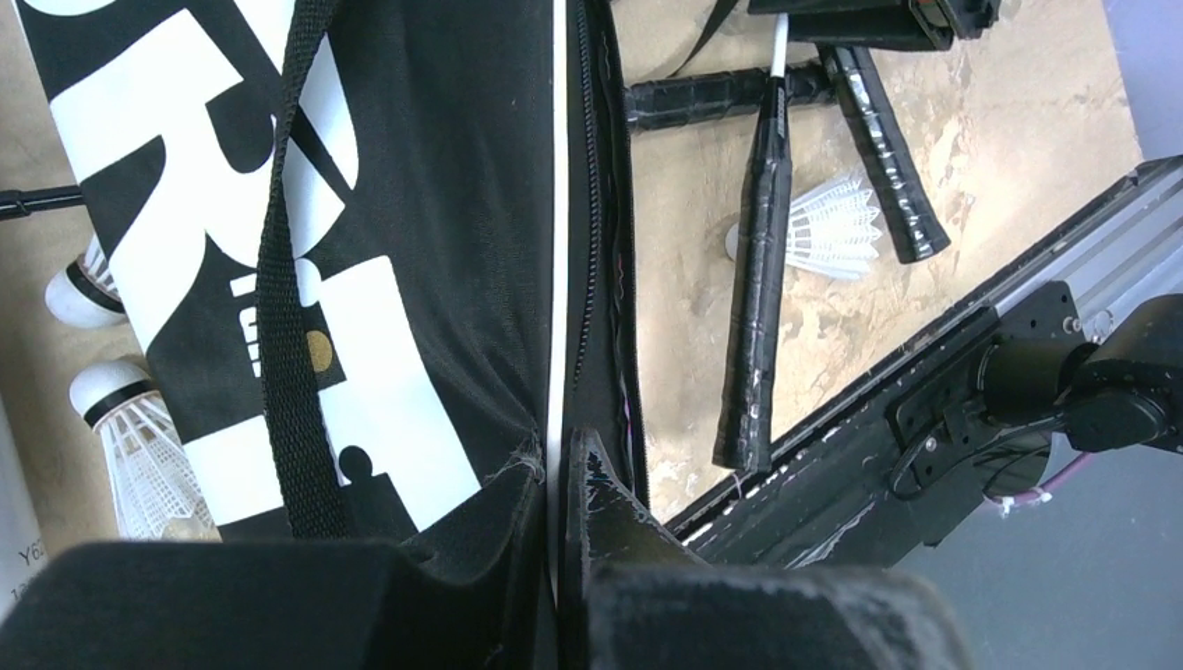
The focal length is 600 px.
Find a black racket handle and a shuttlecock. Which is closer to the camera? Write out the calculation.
Black racket handle: at (914, 226), depth ~ 34.2 cm
Shuttlecock: at (162, 510), depth ~ 21.8 cm
Compare the depths: 21.8 < 34.2
Answer: shuttlecock
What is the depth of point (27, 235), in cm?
23.6
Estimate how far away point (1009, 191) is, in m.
0.453
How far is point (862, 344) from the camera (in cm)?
40.6
